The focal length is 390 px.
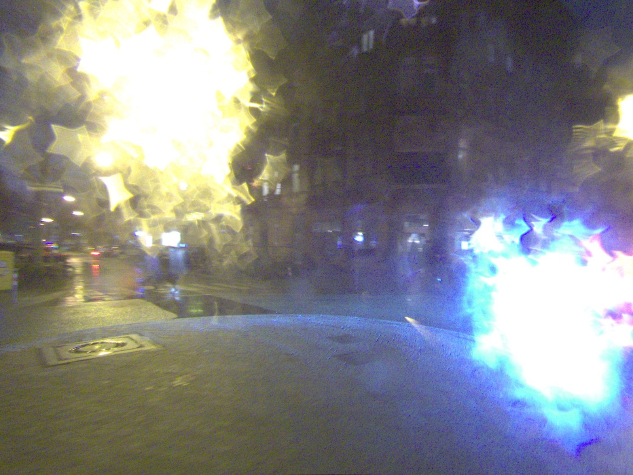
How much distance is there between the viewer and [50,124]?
15134 mm

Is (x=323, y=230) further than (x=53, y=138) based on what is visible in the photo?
Yes

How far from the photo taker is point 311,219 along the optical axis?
87.7 ft

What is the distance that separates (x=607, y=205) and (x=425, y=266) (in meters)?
24.4

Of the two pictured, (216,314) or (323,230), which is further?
(216,314)

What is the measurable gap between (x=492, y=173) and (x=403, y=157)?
6763mm

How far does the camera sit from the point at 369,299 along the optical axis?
1084 centimetres

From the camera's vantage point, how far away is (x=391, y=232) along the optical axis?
20.5 metres

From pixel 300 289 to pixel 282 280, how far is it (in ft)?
10.6

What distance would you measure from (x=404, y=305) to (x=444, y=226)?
11607 mm

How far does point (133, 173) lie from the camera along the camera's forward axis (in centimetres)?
3880

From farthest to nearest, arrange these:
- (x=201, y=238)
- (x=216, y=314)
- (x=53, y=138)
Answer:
(x=201, y=238) > (x=216, y=314) > (x=53, y=138)

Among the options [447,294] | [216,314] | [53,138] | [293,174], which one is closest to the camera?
[447,294]

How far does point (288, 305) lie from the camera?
31.4ft

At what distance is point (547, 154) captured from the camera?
27.5m

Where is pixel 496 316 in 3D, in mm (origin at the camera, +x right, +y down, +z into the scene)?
(3890, 1649, 8235)

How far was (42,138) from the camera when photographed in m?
15.7

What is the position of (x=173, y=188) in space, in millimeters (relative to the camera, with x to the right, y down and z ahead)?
(-18985, -6303, 52950)

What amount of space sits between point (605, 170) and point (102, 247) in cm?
5899

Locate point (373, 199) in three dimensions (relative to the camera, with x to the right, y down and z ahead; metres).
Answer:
(3.16, -2.02, 21.56)

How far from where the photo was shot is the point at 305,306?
970 centimetres

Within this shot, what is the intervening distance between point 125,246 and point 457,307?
151 feet
